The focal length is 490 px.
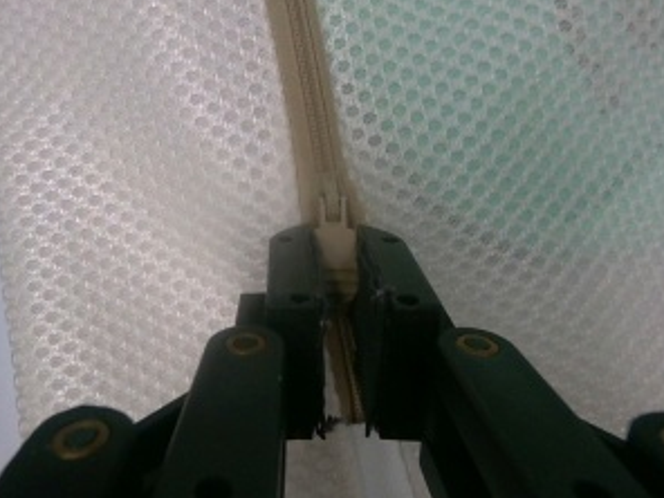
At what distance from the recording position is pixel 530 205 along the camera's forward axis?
13.2 cm

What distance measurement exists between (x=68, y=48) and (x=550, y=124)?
129 mm

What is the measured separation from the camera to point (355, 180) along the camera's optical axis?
109mm

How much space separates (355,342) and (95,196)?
0.078m

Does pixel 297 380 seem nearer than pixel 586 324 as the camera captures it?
Yes

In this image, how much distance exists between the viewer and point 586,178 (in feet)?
0.440

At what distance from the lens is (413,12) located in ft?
0.424

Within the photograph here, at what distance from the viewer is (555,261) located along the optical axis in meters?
0.132

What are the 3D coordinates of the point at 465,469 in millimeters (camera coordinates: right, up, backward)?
(17, -29, -66)

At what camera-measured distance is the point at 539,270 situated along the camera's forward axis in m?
0.132

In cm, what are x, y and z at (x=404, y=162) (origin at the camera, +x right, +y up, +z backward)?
(1.8, 2.2, -12.8)

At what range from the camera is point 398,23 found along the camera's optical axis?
12.9cm

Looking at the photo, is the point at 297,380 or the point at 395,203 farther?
the point at 395,203

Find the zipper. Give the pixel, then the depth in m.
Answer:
[299, 93], 0.124 m

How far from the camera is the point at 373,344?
0.079 m

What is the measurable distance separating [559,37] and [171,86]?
0.102 meters

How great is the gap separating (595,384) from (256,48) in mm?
123

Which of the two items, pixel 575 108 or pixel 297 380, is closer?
pixel 297 380
